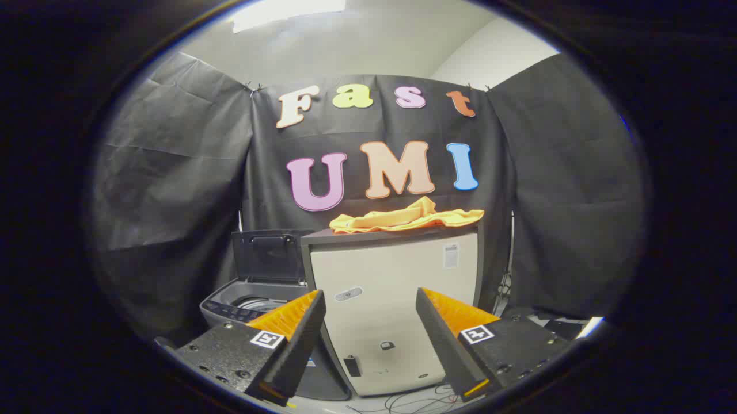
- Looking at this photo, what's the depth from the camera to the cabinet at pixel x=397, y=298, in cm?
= 35.6
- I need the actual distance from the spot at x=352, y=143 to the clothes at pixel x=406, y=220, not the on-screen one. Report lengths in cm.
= 66.1
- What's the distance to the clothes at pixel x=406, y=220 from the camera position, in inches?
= 15.3
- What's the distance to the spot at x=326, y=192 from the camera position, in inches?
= 34.3
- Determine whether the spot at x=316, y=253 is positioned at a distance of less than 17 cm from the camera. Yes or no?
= no
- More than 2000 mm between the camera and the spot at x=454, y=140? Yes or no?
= no
